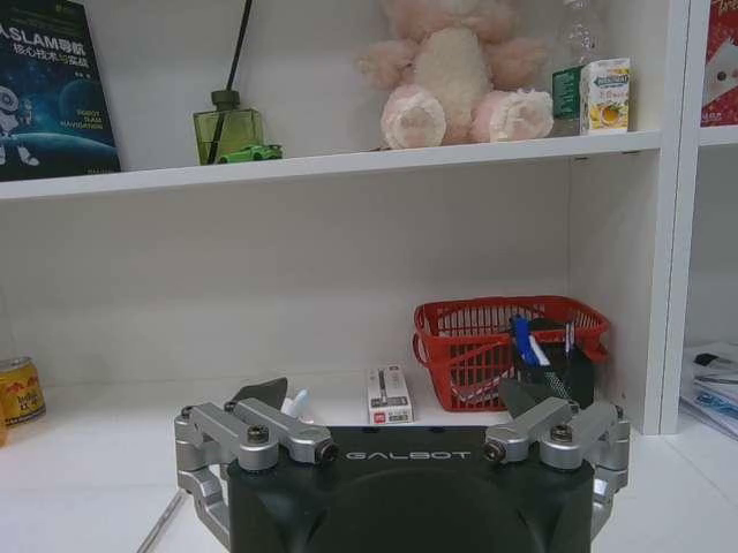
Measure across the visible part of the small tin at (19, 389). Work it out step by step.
Physical span: about 9.5 cm
Edge pixels: (13, 359), (27, 421)
Apparent span = sqrt((27 - 13)^2 + (421 - 359)^2) = 64 px
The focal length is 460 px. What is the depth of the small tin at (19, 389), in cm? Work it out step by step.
Distance from the camera = focal length * physical span / apparent span = 460 * 9.5 / 64 = 68.3 cm
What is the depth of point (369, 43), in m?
0.660
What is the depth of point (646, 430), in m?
0.529
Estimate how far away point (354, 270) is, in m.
0.741
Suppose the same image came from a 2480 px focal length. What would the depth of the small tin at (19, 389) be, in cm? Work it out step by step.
Distance from the camera = focal length * physical span / apparent span = 2480 * 9.5 / 64 = 368.1 cm
